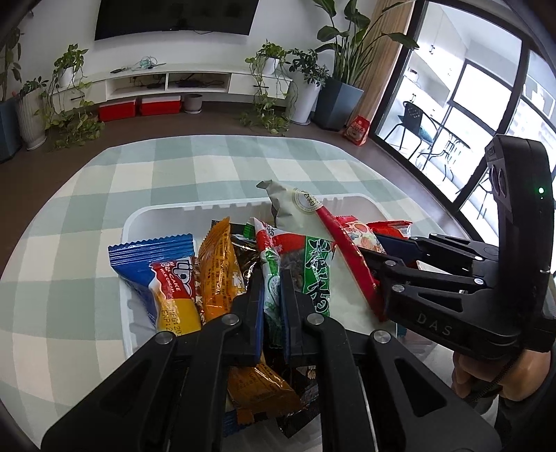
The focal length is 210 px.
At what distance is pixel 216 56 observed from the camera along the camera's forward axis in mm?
1447

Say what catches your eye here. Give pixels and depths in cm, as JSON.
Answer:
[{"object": "milk-cake packet", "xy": [163, 278], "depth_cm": 11.7}, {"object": "seaweed packet", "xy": [313, 275], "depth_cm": 13.4}]

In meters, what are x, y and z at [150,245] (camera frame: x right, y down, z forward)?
(-0.084, 0.016, 0.132)

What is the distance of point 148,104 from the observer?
4.497ft

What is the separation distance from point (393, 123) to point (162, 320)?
9.951 ft

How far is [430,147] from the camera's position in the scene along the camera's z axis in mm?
2105

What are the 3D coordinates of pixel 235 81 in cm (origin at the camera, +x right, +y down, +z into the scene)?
(-28.9, -112.2, 142.3)

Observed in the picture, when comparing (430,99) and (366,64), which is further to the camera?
(430,99)

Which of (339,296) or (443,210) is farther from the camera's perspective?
(443,210)

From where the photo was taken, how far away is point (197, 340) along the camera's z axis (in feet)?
0.209

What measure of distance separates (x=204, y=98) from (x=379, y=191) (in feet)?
6.148

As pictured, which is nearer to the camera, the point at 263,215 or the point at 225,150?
the point at 263,215

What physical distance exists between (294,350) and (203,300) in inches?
2.68

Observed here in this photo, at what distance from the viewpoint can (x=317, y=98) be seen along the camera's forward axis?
5.864ft

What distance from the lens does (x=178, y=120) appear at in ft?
4.784

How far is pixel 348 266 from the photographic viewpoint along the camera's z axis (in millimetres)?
140

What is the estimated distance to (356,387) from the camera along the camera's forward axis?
0.142ft

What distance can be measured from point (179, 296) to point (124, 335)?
0.045m
